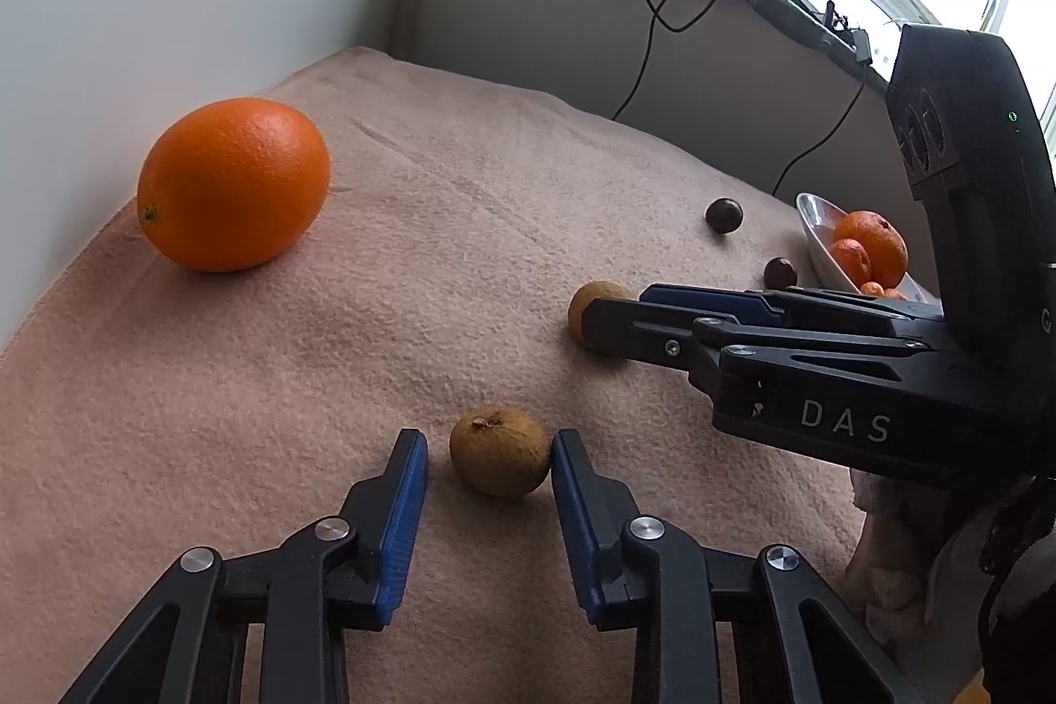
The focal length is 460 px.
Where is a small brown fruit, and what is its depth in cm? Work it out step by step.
Pixel: (500, 449)
Endpoints: (450, 452), (550, 452)
Size in the image = 550 - 450 = 100 px
Actual size: about 2.6 cm
Distance from the camera = focal length * actual size / size in the image = 460 * 2.6 / 100 = 12.0 cm
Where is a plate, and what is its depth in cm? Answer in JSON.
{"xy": [819, 213], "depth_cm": 31.1}
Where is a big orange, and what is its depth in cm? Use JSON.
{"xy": [235, 180], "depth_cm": 12.1}
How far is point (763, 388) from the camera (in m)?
0.086
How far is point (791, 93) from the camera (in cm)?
40.2
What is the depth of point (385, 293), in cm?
16.0
